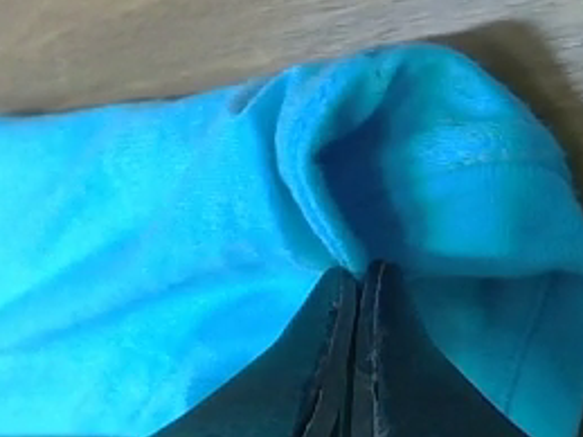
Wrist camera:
Seen from the camera, which is farther off, the shirt @ <10, 280> or the point at <264, 84>? Tell me briefly.
The farther one is the shirt @ <10, 280>.
Distance, the shirt @ <10, 280> to the point at <235, 116>? Tell me briefly.
Close to 94 mm.
Kindly provide the distance between the point at <264, 266> and the point at <223, 228>. Tell me briefly.
They're about 11 mm apart.
What's the z-distance of the point at <25, 435> from the camera? Tell me briefly.
Looks like 244 mm.
Estimate the camera's range to the point at <223, 228>. Tell me briefly.
That's 170 mm.
what's the real distance the point at <127, 73> to the point at <205, 332>
Tell me briefly.
Close to 58 mm.
